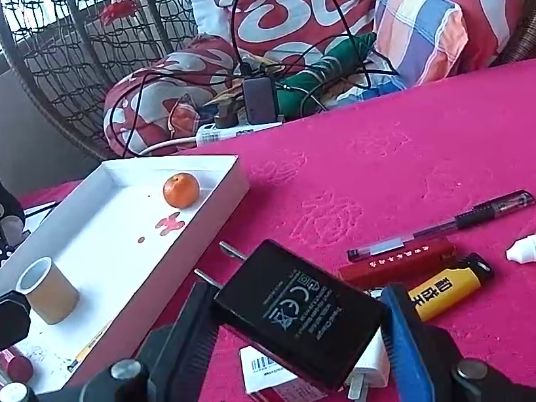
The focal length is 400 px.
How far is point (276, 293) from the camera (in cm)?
11.3
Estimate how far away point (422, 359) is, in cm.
8.3
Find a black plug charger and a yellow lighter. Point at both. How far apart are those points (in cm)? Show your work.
Black plug charger: pixel (300, 321), depth ≈ 10.8 cm
Yellow lighter: pixel (447, 284), depth ≈ 22.8 cm
Difference across the image ≈ 9.2 cm
Depth difference = 22.8 - 10.8 = 12.0 cm
Straight-line distance = √(difference across the image² + depth difference²) = √(9.2² + 12.0²) = 15.1 cm
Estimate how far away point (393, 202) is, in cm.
32.7
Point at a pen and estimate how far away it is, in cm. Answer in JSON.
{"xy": [441, 232], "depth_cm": 27.7}
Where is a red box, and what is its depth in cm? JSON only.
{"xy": [395, 261], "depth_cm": 25.2}
